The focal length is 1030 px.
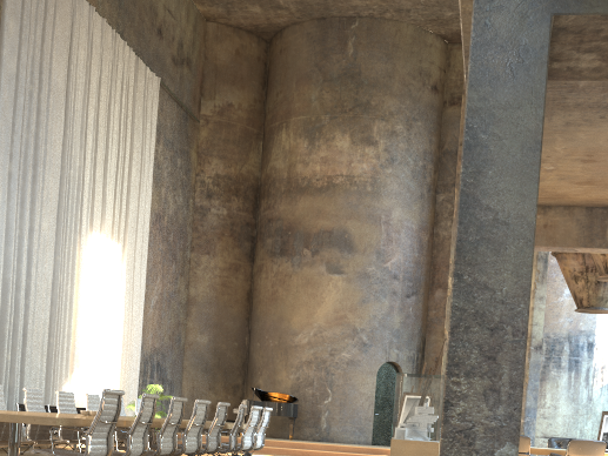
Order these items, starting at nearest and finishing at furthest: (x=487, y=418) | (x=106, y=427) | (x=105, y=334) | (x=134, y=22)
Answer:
(x=487, y=418)
(x=106, y=427)
(x=105, y=334)
(x=134, y=22)

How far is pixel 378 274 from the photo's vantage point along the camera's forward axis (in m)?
27.9

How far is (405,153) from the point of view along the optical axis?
2869 cm

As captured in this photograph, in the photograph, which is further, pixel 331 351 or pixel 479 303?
pixel 331 351

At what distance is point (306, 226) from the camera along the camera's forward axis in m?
28.2

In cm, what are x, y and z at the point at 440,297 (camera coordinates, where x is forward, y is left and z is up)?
(2911, -380, -194)

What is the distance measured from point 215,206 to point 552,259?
362 inches

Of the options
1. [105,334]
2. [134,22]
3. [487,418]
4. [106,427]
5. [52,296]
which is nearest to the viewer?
[487,418]

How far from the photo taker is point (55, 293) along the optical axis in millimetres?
19614

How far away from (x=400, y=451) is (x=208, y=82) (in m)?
18.8

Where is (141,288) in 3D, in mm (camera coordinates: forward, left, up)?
(24369, 3798, -1398)

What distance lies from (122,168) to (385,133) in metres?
8.15

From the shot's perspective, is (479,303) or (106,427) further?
(106,427)

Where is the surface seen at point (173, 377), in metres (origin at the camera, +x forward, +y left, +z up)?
(27.40, 3.49, -3.94)

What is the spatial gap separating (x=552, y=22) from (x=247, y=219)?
78.2 feet

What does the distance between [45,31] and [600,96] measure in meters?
12.4

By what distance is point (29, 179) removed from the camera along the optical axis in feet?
60.9

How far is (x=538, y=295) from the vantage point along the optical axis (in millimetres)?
19527

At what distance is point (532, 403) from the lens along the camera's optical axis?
19.2 m

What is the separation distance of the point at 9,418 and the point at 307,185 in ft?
68.2

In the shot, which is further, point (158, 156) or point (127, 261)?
point (158, 156)

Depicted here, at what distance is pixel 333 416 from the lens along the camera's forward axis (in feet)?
88.8

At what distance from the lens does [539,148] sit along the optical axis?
6123mm
